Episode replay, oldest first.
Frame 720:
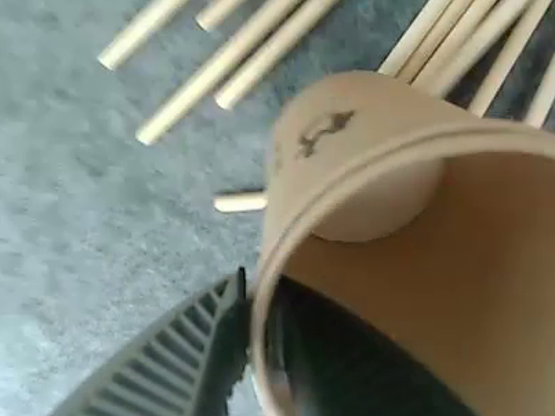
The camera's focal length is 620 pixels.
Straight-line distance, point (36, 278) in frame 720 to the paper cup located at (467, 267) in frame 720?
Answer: 169mm.
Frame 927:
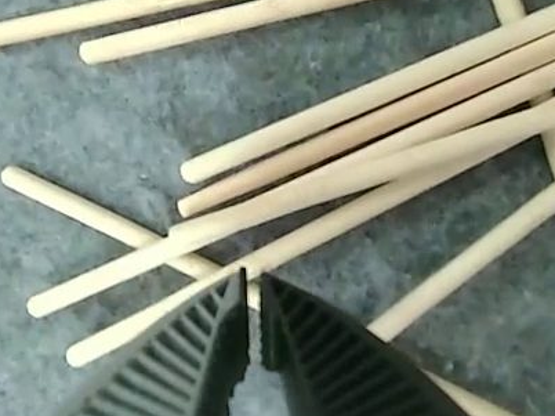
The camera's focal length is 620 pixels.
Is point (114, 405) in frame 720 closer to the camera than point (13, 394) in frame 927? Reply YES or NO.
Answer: YES.
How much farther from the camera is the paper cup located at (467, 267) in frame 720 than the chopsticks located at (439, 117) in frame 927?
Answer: 30mm.
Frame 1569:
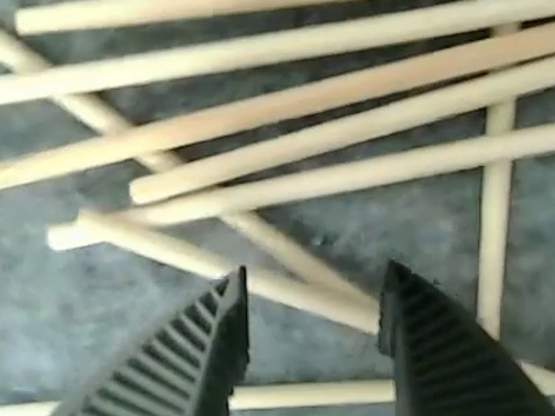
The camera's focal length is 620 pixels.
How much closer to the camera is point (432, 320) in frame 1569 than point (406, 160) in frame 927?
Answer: 35mm.
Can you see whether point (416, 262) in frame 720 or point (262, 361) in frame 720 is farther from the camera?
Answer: Point (416, 262) in frame 720.
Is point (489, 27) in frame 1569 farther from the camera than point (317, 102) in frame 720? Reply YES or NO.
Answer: NO.
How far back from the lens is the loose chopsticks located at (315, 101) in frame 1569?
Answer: 128mm.
